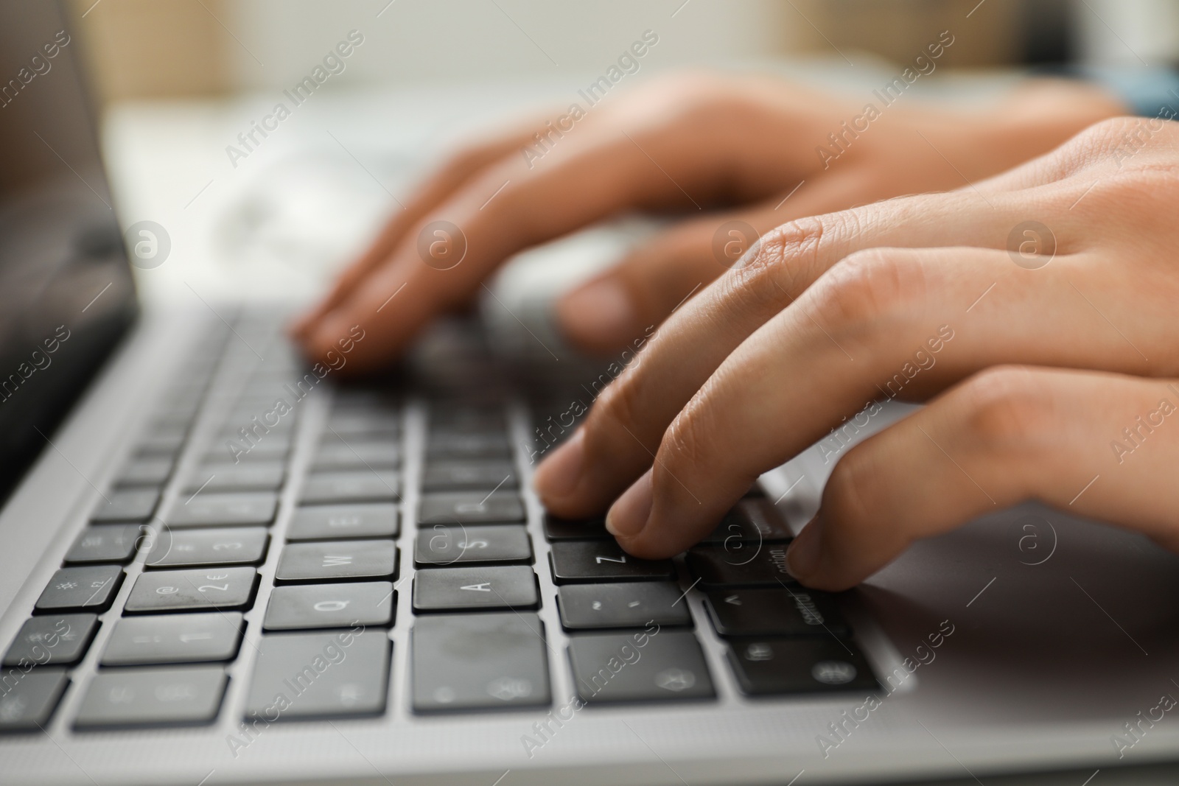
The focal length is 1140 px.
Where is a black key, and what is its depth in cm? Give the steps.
Position in the image: (799, 666)
Endpoints: (729, 662), (870, 669)
Span in the image = sqrt((870 - 729)^2 + (669 - 662)^2) = 141 px
Physical span ≈ 1.6 cm
Depth = focal length * physical span / span in the image = 1140 * 1.6 / 141 = 12.9 cm
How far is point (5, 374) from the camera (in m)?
0.176
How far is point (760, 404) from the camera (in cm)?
14.2
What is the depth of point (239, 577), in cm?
14.7
